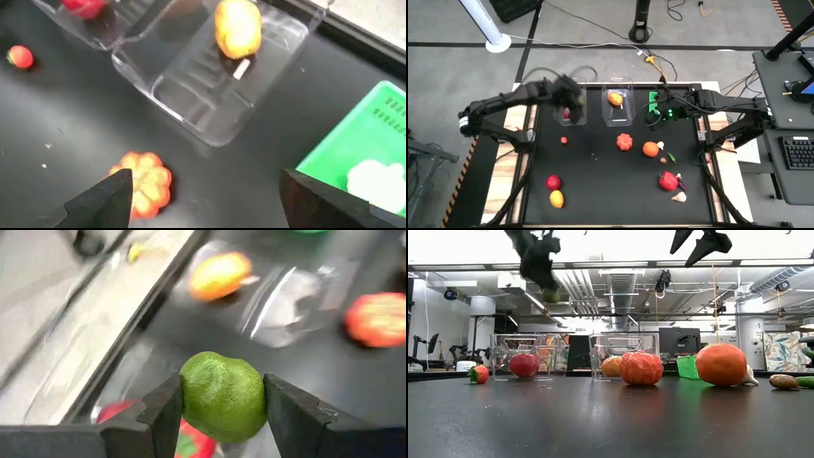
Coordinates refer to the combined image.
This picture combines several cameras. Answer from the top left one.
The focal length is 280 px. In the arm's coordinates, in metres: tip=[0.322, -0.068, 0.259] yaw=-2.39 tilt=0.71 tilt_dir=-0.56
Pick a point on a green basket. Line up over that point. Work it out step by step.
Green basket: at (392, 159)
Where the gripper would land: (240, 217)
Error right in the picture ~ 0.187 m
Error up in the picture ~ 0.068 m
Picture right, in the arm's axes = (cos(yaw), sin(yaw)) = (cos(-2.39), sin(-2.39)) = (-0.731, -0.683)
Picture up, in the arm's axes = (-sin(yaw), cos(yaw)) = (0.683, -0.731)
Move = error right * picture right + error up * picture up = 0.187 * (-0.731, -0.683) + 0.068 * (0.683, -0.731) = (-0.090, -0.177) m
Target = tip + move = (0.322, -0.068) + (-0.090, -0.177) = (0.232, -0.245) m
Distance to move = sqrt((-0.090)**2 + (-0.177)**2) = 0.199 m
Lined up before the move (within 0.02 m)? 0.199 >= 0.02, so no
